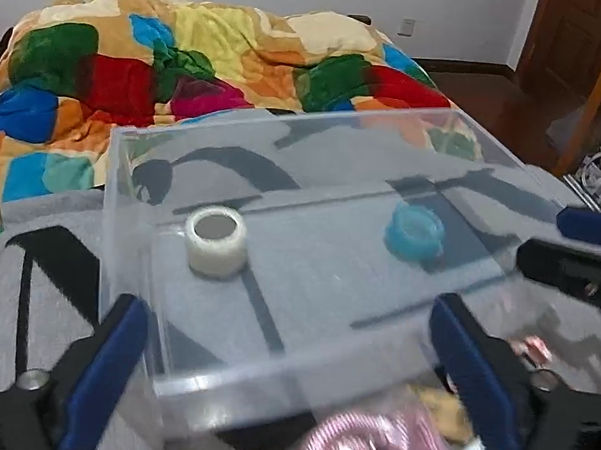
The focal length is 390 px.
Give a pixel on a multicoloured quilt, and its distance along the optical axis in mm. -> (x=188, y=68), 685 mm
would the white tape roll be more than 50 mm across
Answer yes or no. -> no
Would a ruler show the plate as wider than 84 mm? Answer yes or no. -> I don't see a plate.
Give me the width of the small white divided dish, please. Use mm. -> I can't spot any small white divided dish.
